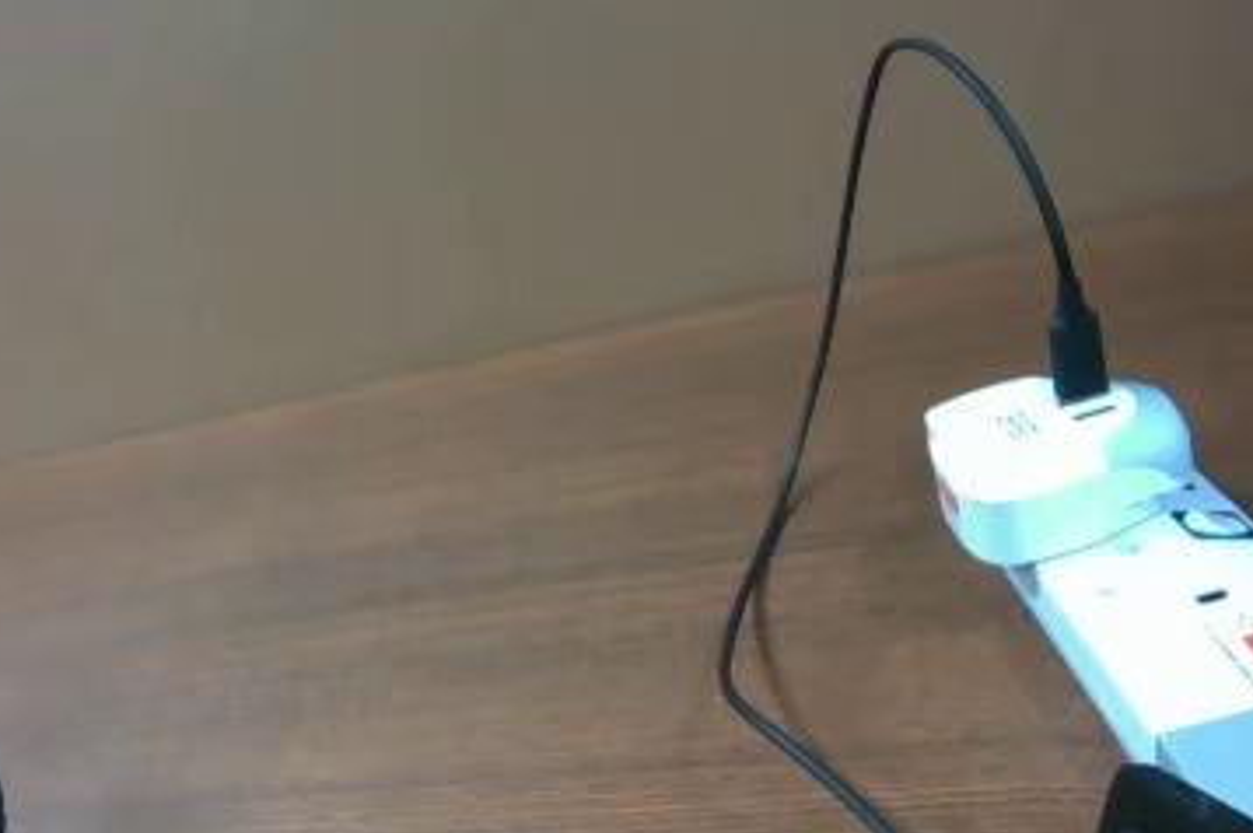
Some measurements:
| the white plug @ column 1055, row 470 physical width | 6.9 cm |
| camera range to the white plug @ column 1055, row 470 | 31.7 cm |
